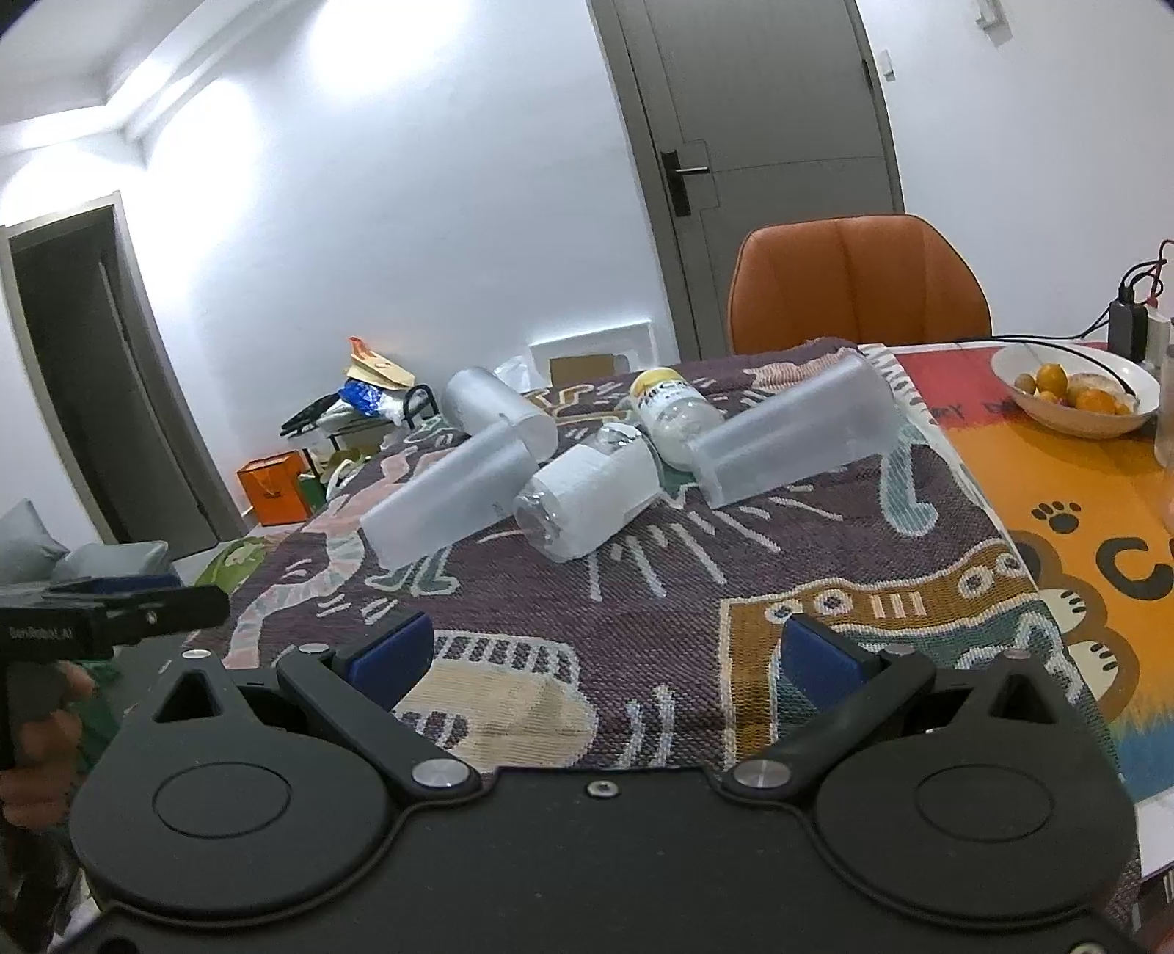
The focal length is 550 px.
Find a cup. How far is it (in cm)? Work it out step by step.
Pixel: (833, 419)
Endpoints: (773, 395), (813, 475)
Span in the image = √((813 - 773)² + (475 - 395)²) = 89 px
Actual span ≈ 6.7 cm
Depth = focal length · actual span / span in the image = 550 · 6.7 / 89 = 41.4 cm
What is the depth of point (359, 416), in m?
2.072
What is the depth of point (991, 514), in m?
0.305
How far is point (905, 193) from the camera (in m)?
1.454
